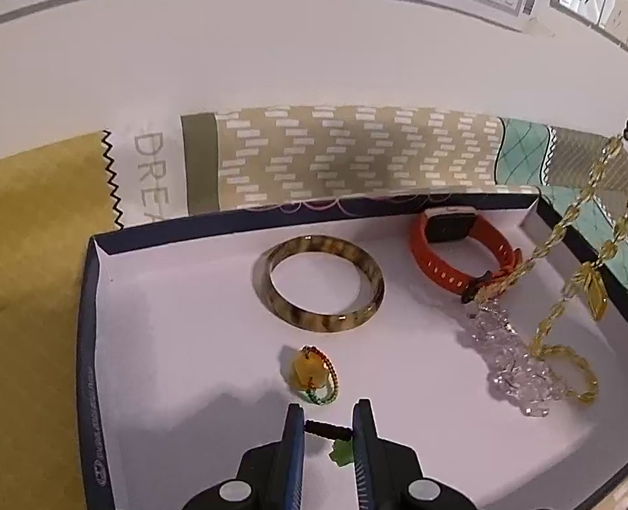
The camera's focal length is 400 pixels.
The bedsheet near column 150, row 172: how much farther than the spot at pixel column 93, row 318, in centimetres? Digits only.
9.5
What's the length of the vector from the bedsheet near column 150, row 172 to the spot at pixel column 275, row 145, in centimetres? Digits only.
8.7
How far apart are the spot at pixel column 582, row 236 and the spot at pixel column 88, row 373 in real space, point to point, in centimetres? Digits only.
30.0
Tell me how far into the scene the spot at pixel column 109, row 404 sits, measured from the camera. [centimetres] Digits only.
13.7
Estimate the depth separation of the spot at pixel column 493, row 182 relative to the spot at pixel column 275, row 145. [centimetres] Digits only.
10.3
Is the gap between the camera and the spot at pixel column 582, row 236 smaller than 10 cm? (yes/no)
No
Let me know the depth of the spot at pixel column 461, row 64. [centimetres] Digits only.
30.9
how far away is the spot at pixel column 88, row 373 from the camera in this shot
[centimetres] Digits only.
12.7
